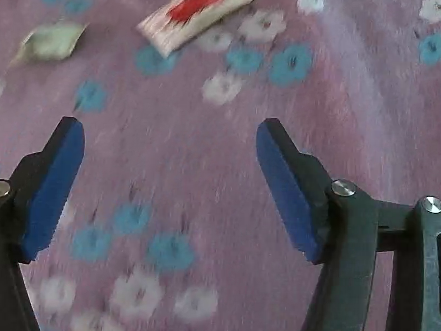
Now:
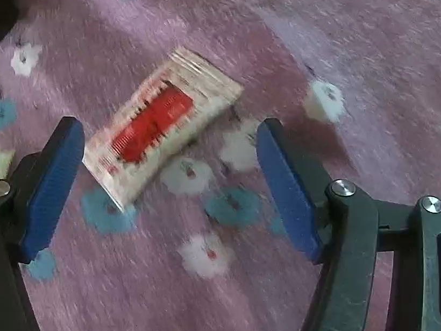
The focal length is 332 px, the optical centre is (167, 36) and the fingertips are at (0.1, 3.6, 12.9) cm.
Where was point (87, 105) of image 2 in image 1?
out of view
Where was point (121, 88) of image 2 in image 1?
out of view
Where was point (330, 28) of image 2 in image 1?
out of view
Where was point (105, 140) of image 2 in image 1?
[162, 12]
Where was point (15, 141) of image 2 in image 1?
[89, 20]
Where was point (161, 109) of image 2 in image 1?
out of view
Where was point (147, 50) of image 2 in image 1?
out of view
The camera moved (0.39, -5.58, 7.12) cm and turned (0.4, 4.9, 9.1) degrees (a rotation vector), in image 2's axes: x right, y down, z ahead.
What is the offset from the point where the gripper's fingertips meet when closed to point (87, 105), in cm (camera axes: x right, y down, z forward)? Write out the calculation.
Same point in image 1: out of view, so can't triangulate
Depth by eye ≈ 15.8 cm
Right of the camera = (x - centre x) · depth / focal length = (87 - 167) · 15.8 / 332 = -3.8 cm
Down from the camera = (y - centre y) · depth / focal length = (105 - 36) · 15.8 / 332 = 3.3 cm
Offset = (right, down, depth) - fingertips = (-3.8, 3.3, 15.8) - (0.1, 3.6, 12.9) = (-3.9, -0.3, 2.9) cm
Would the fingertips close on that exact spot? no
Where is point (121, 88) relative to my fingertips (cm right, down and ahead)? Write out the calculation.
Same point in image 1: out of view, so can't triangulate
Depth by eye ≈ 15.8 cm
Right of the camera = (x - centre x) · depth / focal length = (121 - 167) · 15.8 / 332 = -2.2 cm
Down from the camera = (y - centre y) · depth / focal length = (88 - 36) · 15.8 / 332 = 2.5 cm
Offset = (right, down, depth) - fingertips = (-2.2, 2.5, 15.8) - (0.1, 3.6, 12.9) = (-2.3, -1.1, 2.9) cm
Would the fingertips close on that exact spot? no
